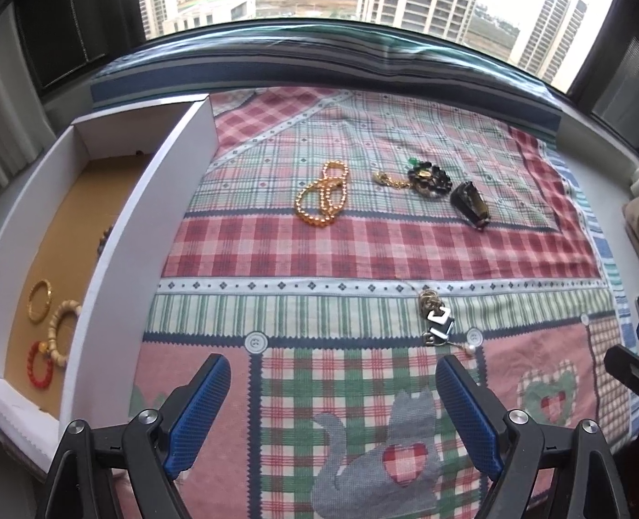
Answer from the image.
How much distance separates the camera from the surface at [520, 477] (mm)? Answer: around 40 millimetres
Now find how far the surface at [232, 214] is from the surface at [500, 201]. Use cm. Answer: around 40.6 centimetres
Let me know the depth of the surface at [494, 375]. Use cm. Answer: around 25.6 centimetres
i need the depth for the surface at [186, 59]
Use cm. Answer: around 43.5 centimetres
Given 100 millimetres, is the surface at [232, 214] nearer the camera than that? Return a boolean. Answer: false
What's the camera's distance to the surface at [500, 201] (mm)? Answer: around 388 millimetres
